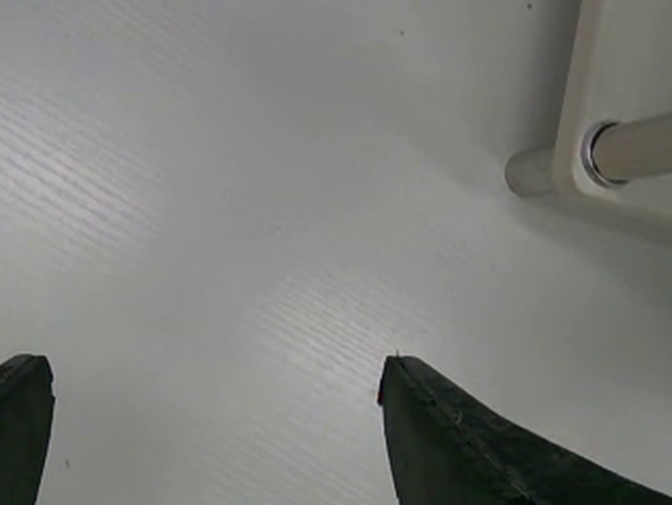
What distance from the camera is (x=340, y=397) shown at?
394 millimetres

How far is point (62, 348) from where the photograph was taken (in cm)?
34.8

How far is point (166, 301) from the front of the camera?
0.365 m

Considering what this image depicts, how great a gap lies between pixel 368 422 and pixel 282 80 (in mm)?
172

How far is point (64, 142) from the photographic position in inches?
13.84

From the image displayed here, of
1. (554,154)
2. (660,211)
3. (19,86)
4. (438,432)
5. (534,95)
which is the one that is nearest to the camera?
(438,432)

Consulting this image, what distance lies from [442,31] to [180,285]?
0.186 metres

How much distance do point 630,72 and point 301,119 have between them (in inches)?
5.92

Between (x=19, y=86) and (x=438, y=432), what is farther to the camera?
(x=19, y=86)

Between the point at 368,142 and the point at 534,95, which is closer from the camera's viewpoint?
the point at 368,142

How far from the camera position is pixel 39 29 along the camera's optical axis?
34.9 cm

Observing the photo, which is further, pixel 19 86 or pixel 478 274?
pixel 478 274

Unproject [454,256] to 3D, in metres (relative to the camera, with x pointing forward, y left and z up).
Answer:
(0.418, -0.059, -0.002)

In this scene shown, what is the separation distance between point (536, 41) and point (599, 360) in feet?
0.569

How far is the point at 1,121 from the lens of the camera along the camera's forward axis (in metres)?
0.342

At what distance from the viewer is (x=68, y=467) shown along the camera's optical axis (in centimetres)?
34.7

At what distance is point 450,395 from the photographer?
117mm

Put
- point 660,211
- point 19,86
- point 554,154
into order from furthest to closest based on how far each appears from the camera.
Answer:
point 554,154, point 660,211, point 19,86

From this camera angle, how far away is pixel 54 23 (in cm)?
35.2

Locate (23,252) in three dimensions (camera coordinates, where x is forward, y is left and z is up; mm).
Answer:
(343, 139, 0)

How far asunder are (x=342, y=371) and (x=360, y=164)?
102 mm

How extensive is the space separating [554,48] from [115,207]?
24.8cm

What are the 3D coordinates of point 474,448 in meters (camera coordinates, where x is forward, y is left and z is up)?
(0.097, -0.016, -0.024)
